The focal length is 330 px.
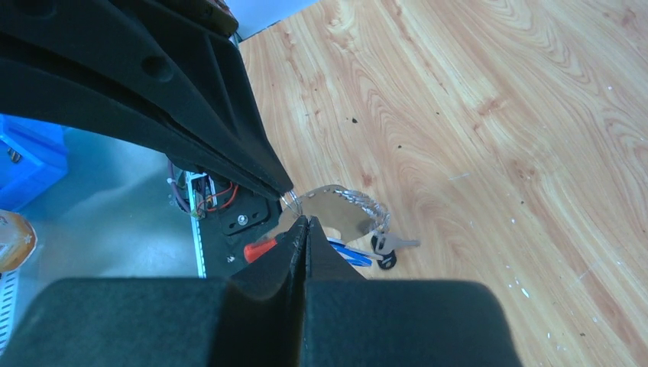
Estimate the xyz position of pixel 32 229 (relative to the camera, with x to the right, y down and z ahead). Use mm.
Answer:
(-488, 81, 550)

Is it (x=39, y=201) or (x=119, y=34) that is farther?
(x=39, y=201)

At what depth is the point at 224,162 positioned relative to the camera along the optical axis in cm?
14.0

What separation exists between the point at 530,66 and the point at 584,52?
0.056 meters

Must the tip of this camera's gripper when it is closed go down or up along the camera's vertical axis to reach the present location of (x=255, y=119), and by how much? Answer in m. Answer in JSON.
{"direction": "up", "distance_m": 0.050}

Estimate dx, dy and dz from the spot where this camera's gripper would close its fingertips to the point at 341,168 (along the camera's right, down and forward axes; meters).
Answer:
(0.032, -0.036, 0.273)

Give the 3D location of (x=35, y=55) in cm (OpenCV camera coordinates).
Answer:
(-8.0, -3.6, 9.2)

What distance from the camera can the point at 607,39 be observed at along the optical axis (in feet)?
1.225

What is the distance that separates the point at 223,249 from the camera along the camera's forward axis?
1.404 ft

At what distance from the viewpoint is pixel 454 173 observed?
0.373 metres

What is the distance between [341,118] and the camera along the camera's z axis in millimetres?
450

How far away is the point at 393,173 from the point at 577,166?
18.7 centimetres

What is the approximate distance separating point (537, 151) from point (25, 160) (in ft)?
2.849

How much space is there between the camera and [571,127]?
35.0 centimetres

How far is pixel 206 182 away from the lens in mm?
484

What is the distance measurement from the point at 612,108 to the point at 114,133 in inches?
17.68

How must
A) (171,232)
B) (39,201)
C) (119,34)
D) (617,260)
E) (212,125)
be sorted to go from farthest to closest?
1. (39,201)
2. (171,232)
3. (617,260)
4. (212,125)
5. (119,34)

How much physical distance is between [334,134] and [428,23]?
211 mm

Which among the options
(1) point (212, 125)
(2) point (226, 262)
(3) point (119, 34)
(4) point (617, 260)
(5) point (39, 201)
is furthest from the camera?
(5) point (39, 201)

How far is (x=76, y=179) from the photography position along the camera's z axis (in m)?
0.583

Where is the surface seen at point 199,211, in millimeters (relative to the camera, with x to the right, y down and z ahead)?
(-170, 41, 457)

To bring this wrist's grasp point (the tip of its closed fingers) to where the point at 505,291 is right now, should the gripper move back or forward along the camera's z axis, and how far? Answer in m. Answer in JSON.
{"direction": "forward", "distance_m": 0.165}

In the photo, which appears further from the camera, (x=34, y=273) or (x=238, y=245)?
(x=34, y=273)

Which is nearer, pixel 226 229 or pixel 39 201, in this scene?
pixel 226 229

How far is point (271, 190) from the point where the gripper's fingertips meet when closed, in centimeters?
2.5

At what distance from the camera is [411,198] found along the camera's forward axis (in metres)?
0.378
